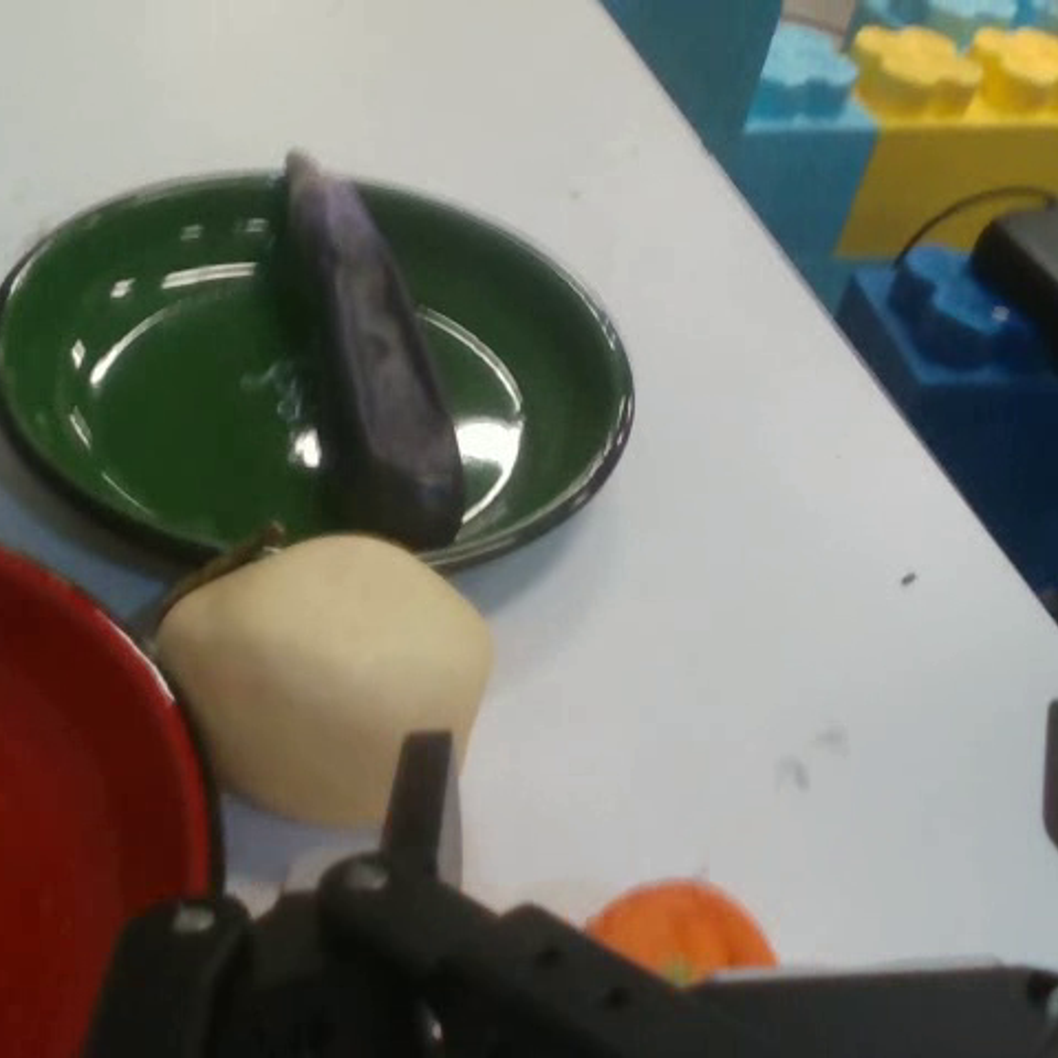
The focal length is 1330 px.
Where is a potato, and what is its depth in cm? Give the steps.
Location: (333, 649)
Edges: (208, 746), (472, 609)
Size in pixels = sqrt((472 - 208)**2 + (746 - 609)**2) = 297 px
Real size ~ 7.7 cm
Distance from the camera = focal length * real size / size in pixels = 1330 * 7.7 / 297 = 34.5 cm
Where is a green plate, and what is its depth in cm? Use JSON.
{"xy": [153, 386], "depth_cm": 48.2}
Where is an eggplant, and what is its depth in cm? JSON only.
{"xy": [393, 461], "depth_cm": 42.0}
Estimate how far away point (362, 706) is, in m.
0.33
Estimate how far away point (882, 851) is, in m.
0.39
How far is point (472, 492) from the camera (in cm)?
47.2
